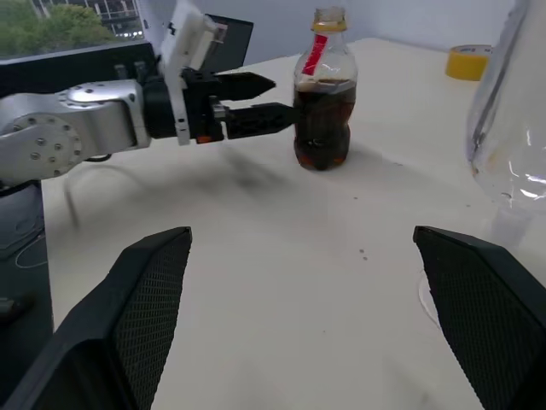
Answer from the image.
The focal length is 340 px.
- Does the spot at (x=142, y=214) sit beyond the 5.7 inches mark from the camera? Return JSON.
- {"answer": true}
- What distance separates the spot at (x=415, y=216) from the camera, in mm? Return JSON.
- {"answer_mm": 303}
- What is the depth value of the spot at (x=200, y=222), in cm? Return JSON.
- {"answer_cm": 32.1}
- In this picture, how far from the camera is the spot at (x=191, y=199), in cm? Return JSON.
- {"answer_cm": 35.0}
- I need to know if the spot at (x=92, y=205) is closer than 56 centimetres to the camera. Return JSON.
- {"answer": true}
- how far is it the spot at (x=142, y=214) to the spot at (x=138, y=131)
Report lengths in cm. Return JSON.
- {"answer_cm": 8.4}
